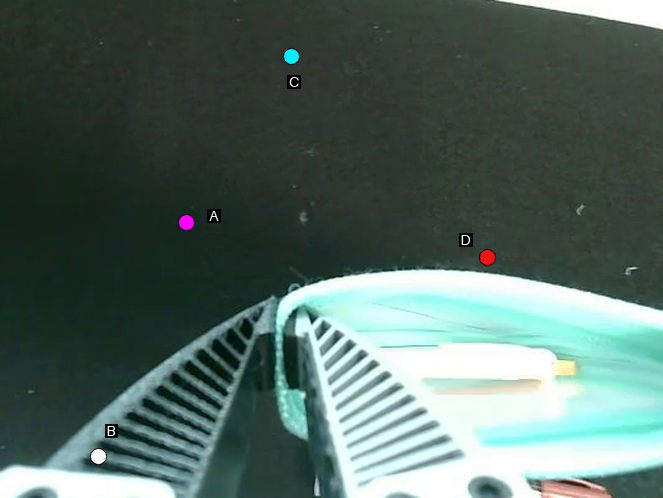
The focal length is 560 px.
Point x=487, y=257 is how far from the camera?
Approximately 29.4 cm.
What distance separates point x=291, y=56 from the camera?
Its depth is about 29.3 cm.
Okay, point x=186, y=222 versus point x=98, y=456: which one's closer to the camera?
Should be point x=98, y=456.
